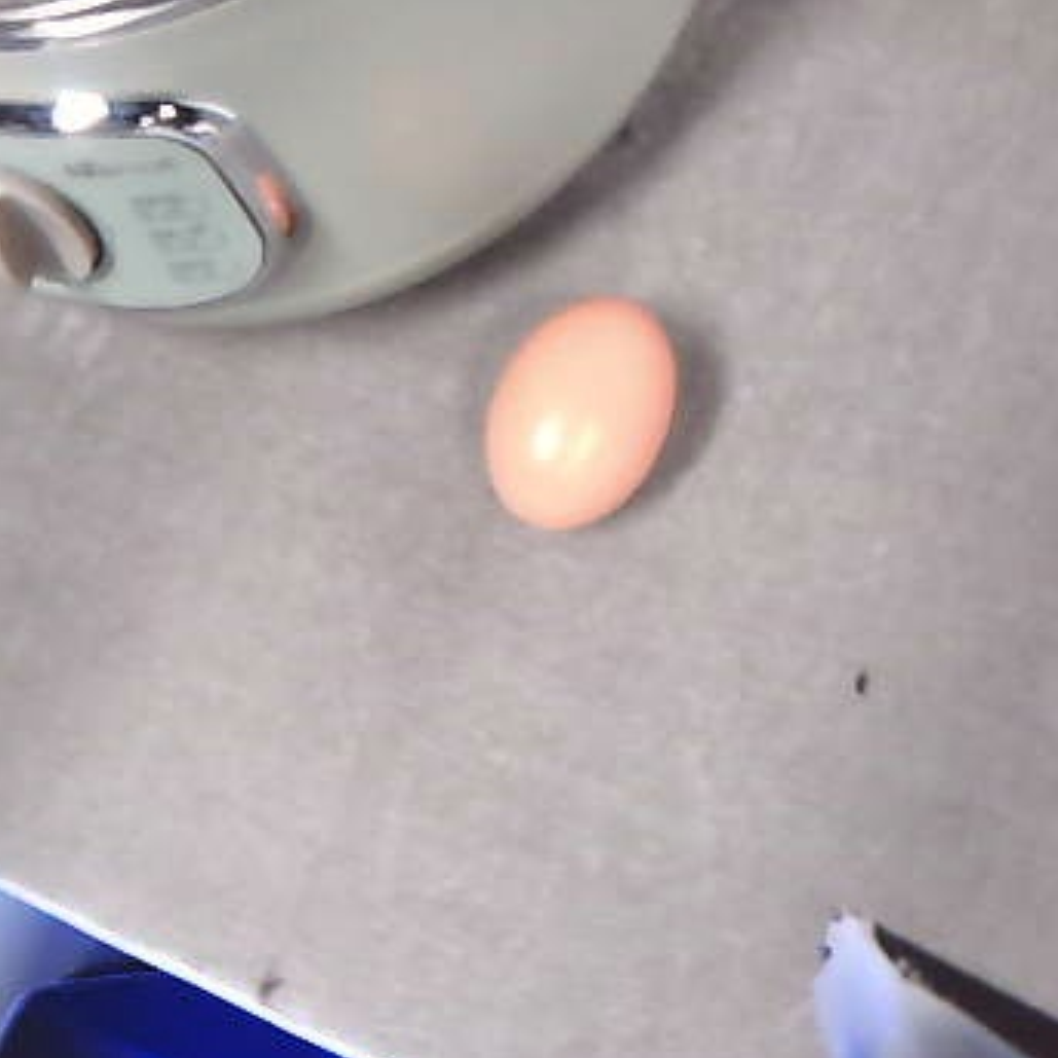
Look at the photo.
Relative to the camera, the pot sits at a depth of 291 mm.
A grasp on the egg requires a jaw opening of about 44 mm.
The distance from the camera to the egg comes out to 329 mm.
Going straight from the egg seen at (x=578, y=417) to the pot seen at (x=322, y=100) covers 92 mm.
